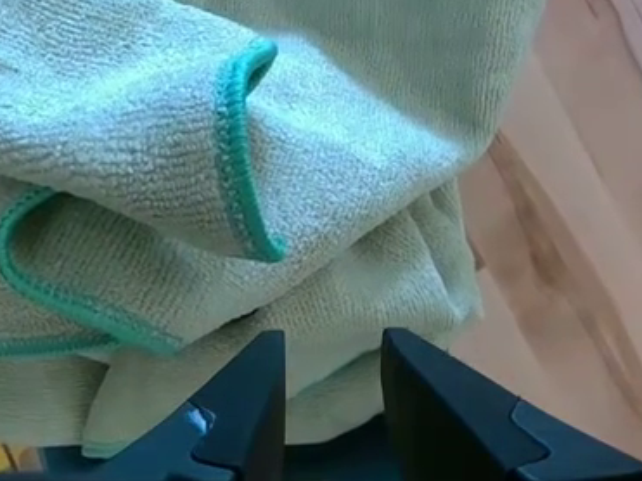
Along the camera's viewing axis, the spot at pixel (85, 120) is 12.0 cm out.
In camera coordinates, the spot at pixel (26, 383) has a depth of 21.1 cm.
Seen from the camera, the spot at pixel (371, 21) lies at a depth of 23.5 cm.
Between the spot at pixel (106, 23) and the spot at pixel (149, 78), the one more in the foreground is the spot at pixel (149, 78).
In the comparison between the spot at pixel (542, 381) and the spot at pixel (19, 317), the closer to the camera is the spot at pixel (19, 317).
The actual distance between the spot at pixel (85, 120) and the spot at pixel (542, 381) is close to 32.5 cm.
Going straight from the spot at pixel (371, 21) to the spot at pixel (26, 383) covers 19.9 cm.
